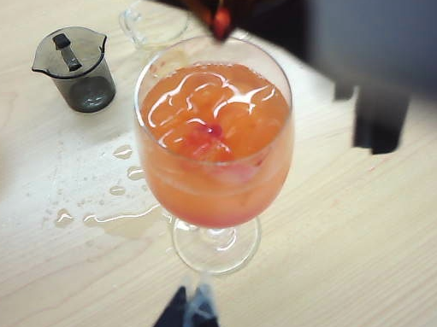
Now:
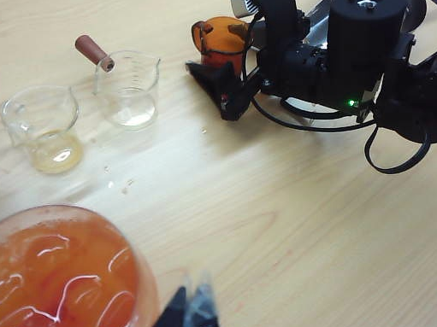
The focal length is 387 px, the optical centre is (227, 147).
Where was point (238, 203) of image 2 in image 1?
[334, 114]
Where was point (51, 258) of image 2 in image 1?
[206, 90]
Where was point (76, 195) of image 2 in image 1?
hidden
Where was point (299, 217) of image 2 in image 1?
hidden
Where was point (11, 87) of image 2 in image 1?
[123, 7]
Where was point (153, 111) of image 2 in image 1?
hidden
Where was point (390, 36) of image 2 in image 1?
moved
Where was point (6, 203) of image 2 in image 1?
[126, 104]
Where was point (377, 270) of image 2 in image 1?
out of view
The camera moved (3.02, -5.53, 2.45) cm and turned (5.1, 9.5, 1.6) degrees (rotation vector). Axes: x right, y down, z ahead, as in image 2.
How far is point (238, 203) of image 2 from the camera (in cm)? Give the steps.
In image 1: (334, 114)
Lens distortion: small
Corrected for the turn = (334, 114) rotated by (-5.1, -9.5, -1.6) degrees = (267, 147)
Parallax in y = 147 - 203 = -56 px
Pixels from centre = 147 - 147 = 0 px
Depth = (focal length * move down - pixels from centre * move ahead) / parallax = (387 * (-5.53) - 0 * 2.45) / (-56) = (-2140.11 - 0) / (-56) = -2140.11 / (-56) = 38.2 cm
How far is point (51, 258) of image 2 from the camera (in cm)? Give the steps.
In image 1: (206, 90)
Lens distortion: small
Corrected for the turn = (206, 90) rotated by (-5.1, -9.5, -1.6) degrees = (140, 126)
Parallax in y = 126 - 258 = -132 px
Pixels from centre = 126 - 147 = -21 px
Depth = (focal length * move down - pixels from centre * move ahead) / parallax = (387 * (-5.53) - (-21) * 2.45) / (-132) = (-2140.11 - (-51.45)) / (-132) = -2088.66 / (-132) = 15.8 cm
